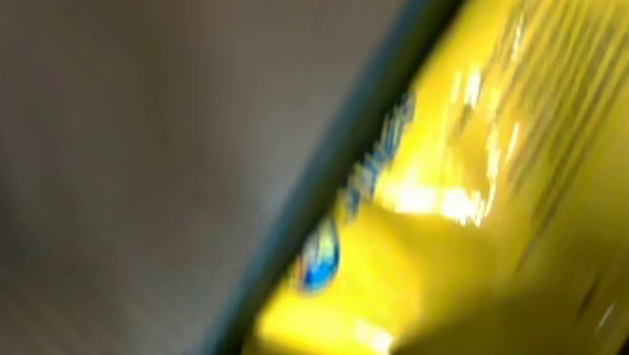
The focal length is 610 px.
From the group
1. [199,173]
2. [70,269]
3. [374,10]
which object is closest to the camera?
[374,10]

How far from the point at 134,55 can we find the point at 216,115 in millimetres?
33

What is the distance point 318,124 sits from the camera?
0.173 meters

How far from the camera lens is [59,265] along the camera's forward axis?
21.3 centimetres

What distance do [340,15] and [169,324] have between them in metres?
0.108

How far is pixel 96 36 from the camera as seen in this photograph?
0.654 ft

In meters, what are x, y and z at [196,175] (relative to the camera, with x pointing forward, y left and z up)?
(0.190, 0.034, 0.000)

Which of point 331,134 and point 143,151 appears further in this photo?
point 143,151

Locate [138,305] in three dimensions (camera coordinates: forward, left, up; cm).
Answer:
(20.2, 5.5, -4.1)

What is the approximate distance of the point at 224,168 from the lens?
18.6cm

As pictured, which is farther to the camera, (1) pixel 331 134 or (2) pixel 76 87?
(2) pixel 76 87

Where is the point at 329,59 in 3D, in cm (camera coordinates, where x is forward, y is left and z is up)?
(17.1, -0.5, 3.3)

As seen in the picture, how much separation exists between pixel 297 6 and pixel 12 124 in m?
0.107

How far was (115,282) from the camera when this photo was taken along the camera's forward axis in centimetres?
20.5

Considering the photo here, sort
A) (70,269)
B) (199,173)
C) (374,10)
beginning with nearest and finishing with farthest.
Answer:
(374,10) → (199,173) → (70,269)

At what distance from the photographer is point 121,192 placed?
20.1cm

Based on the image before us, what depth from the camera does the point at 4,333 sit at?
0.226m

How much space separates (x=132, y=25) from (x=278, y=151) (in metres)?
0.061

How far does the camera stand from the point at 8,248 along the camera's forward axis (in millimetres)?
221

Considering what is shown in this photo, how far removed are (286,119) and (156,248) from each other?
0.060 meters

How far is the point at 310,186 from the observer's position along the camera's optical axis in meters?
0.176

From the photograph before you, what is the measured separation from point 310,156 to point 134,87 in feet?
0.201
